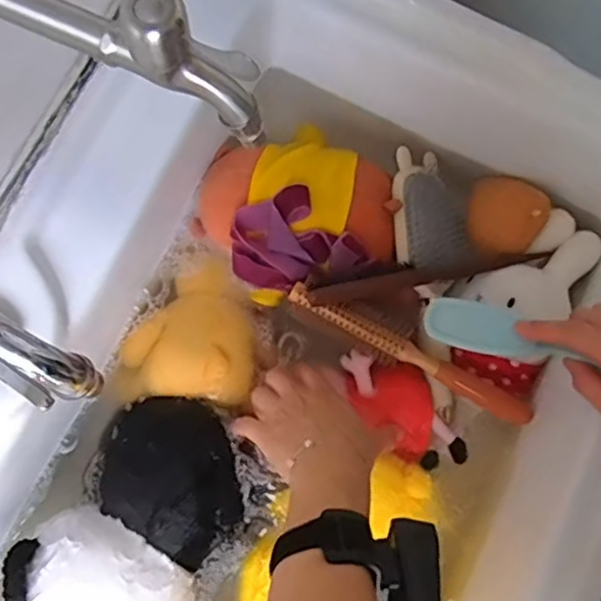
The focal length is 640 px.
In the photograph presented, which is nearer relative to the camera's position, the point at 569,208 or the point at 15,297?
the point at 15,297

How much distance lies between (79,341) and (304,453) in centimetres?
22.7

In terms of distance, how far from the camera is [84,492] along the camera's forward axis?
53.5 cm

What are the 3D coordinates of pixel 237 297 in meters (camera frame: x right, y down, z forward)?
(-0.057, -0.002, 0.581)

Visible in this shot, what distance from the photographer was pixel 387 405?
54.8 cm

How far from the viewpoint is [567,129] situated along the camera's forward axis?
52.8cm

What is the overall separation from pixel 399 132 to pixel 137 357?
0.326 m

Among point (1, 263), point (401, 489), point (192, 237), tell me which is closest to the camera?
point (1, 263)

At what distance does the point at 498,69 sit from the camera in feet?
1.702

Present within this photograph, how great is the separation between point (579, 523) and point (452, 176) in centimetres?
32.5

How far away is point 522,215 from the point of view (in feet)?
1.879

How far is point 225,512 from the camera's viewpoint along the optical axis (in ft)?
1.661

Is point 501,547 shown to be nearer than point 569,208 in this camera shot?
Yes

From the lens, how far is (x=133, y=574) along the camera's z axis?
0.465 meters

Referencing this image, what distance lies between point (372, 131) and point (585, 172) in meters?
0.200

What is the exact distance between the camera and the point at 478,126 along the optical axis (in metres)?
0.567

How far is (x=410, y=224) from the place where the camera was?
0.571m

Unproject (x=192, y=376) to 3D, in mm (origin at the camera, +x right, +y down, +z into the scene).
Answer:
(-94, 66, 551)

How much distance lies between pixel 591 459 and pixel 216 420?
28.7cm

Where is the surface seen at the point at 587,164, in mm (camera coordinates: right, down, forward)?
(242, -115, 545)

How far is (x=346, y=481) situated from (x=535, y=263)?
294mm

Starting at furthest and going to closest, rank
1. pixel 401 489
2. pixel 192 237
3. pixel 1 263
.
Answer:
pixel 192 237 → pixel 401 489 → pixel 1 263

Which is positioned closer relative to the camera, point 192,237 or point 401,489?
point 401,489
